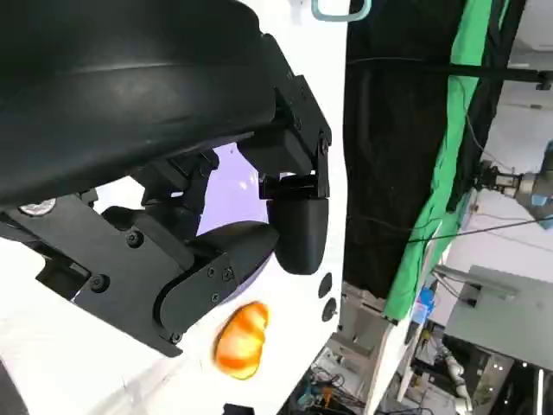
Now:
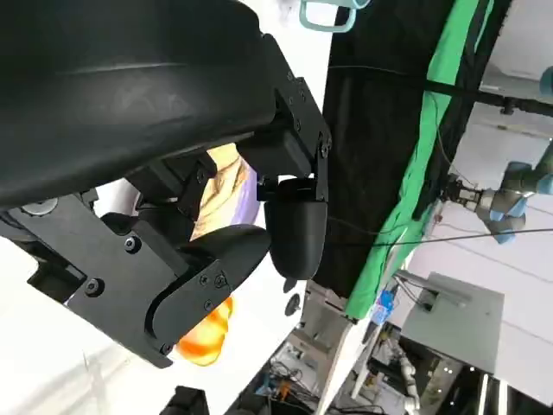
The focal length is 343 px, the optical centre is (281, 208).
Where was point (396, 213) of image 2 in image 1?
[429, 206]
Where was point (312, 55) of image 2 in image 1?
[328, 49]
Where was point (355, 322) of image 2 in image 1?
[395, 322]
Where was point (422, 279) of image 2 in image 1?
[462, 273]
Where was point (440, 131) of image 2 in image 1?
[469, 116]
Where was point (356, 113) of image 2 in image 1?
[378, 107]
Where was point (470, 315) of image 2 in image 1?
[519, 308]
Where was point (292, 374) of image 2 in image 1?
[334, 379]
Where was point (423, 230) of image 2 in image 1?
[459, 222]
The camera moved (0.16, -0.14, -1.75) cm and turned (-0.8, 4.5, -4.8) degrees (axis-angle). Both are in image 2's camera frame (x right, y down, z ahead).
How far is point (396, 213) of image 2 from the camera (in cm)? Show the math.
In image 1: (429, 206)
Lens distortion: small
Corrected for the turn = (429, 206) rotated by (0.8, -4.5, 4.8) degrees = (398, 212)
Parallax in x = 398 − 396 = 2 px, too small to triangulate
Depth ≈ 92.4 cm
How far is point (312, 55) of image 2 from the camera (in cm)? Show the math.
In image 1: (328, 49)
Lens distortion: small
Corrected for the turn = (328, 49) rotated by (0.8, -4.5, 4.8) degrees = (314, 48)
Parallax in y = 48 − 55 = -7 px, too small to triangulate
Depth ≈ 49.8 cm
